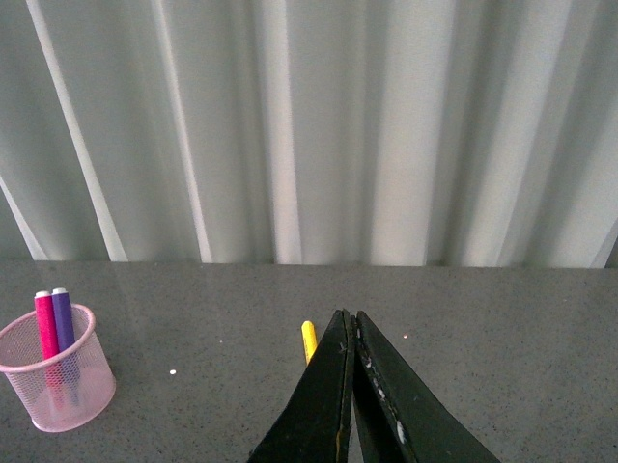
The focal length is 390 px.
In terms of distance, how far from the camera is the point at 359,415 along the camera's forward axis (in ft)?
0.274

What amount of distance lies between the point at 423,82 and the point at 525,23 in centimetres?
13.4

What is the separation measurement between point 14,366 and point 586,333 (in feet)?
2.151

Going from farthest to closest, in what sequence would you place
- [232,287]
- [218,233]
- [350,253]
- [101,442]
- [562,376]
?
[350,253] > [218,233] > [232,287] > [562,376] > [101,442]

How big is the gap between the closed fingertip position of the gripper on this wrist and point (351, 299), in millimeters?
470

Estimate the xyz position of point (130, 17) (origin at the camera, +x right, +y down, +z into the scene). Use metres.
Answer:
(-0.238, -0.292, 0.508)

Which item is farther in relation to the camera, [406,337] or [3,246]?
[3,246]

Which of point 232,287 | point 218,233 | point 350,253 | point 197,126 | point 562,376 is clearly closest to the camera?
point 562,376

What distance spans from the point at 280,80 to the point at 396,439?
0.496 meters

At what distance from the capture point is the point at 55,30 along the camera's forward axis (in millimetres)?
469

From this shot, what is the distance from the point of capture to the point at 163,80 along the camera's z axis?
525 mm

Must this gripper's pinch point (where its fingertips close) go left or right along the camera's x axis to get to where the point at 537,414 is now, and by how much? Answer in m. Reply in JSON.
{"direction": "right", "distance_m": 0.227}

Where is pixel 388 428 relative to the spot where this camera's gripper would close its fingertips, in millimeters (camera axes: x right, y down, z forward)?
(5, 10, -36)

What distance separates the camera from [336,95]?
1.732 ft

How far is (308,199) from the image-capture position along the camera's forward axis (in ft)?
1.919

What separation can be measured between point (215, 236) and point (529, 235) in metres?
0.534

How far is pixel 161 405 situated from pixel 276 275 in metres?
0.263

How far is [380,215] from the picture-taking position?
611mm

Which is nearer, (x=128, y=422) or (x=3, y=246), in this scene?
(x=128, y=422)

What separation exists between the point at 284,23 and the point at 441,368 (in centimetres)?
44.6

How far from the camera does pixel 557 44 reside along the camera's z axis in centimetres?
45.0

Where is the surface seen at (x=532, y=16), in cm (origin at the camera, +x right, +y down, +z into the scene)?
(26.4, -26.0, 45.0)

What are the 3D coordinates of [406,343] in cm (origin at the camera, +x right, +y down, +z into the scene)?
(12.1, 13.5, 48.1)

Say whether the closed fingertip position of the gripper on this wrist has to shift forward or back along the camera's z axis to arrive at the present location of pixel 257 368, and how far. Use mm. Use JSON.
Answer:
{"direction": "forward", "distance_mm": 350}

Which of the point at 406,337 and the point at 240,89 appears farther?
the point at 240,89

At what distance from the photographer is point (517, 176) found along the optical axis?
0.537 meters

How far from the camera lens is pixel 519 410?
395mm
